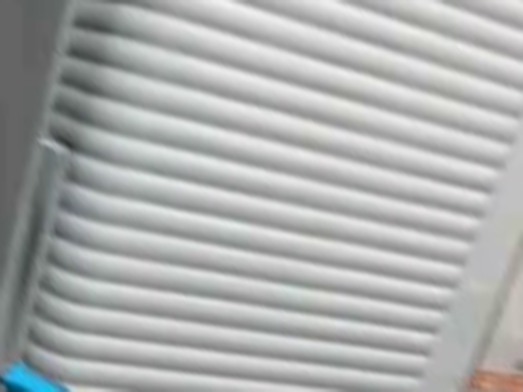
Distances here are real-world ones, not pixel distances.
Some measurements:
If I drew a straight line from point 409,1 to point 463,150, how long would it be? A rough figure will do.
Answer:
4 centimeters.
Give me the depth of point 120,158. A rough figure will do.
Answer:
22 centimeters.
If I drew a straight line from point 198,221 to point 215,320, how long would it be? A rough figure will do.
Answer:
3 centimeters.
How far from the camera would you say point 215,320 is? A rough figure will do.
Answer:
24 centimeters.
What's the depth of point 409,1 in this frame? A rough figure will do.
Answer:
24 centimeters.
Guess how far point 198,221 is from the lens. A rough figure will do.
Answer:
23 centimeters.
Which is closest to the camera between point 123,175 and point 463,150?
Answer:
Point 123,175.
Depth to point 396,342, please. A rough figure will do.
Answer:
27 centimeters.
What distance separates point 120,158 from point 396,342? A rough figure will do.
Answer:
10 centimeters.
